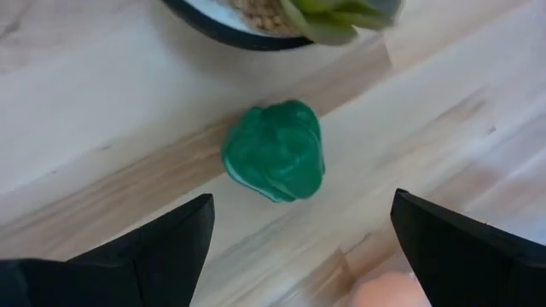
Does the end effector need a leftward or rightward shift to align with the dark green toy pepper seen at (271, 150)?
Left.
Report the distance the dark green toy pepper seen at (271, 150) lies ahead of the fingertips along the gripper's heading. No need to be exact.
About 2 cm.
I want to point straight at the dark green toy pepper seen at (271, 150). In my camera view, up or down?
Up.
